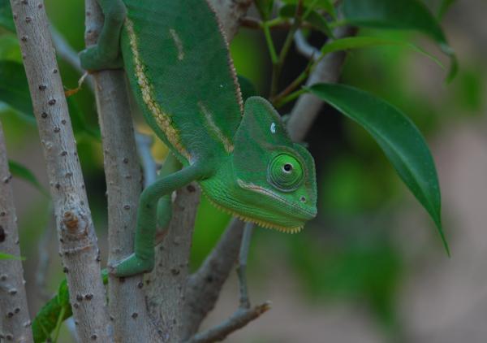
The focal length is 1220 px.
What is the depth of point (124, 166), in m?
0.470
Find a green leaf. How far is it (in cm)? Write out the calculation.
Location: (392, 142)
Edges: (332, 84), (449, 254)
Size in pixels = √((449 - 332)² + (254 - 84)²) = 206 px
Real size ≈ 8.8 cm
Depth = focal length × real size / size in pixels = 1220 × 8.8 / 206 = 52.1 cm
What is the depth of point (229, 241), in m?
0.578
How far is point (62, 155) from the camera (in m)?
0.437
